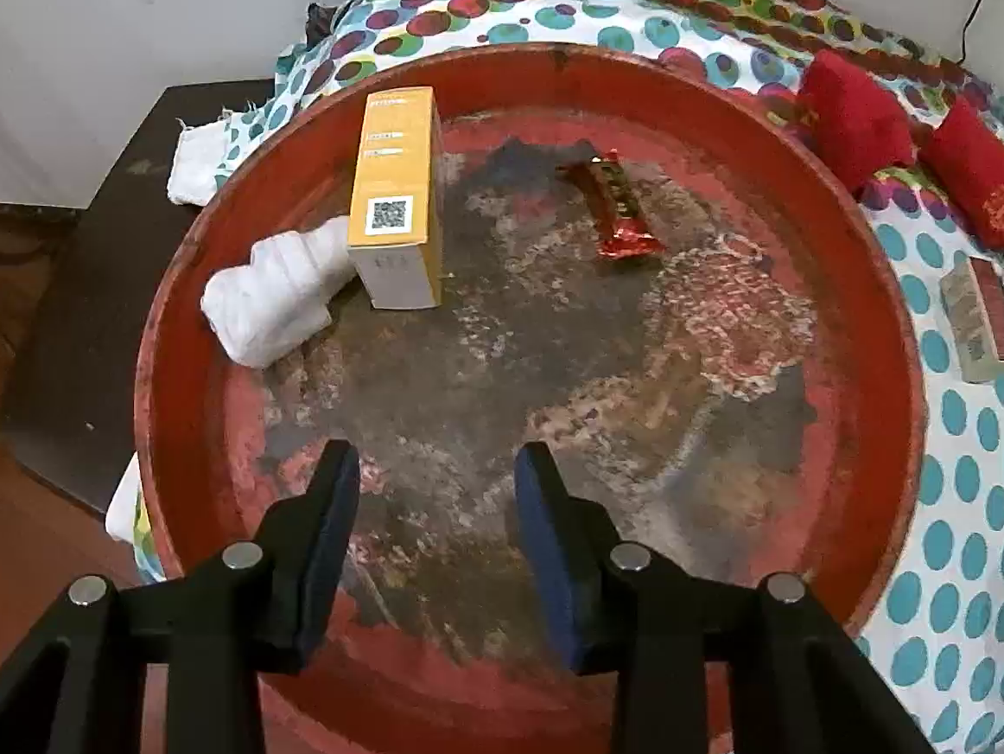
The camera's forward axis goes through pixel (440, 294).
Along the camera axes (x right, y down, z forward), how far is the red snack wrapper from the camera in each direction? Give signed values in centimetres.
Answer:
[8.1, -3.2, 21.4]
